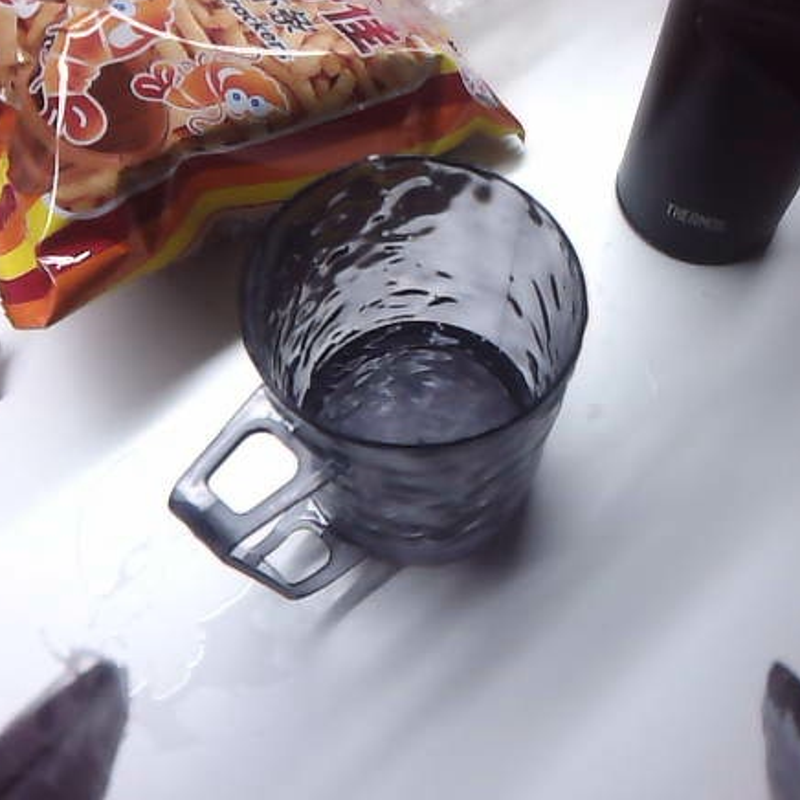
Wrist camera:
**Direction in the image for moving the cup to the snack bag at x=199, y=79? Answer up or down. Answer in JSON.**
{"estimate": "up"}

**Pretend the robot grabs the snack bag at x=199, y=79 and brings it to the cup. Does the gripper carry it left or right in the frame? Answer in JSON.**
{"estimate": "right"}

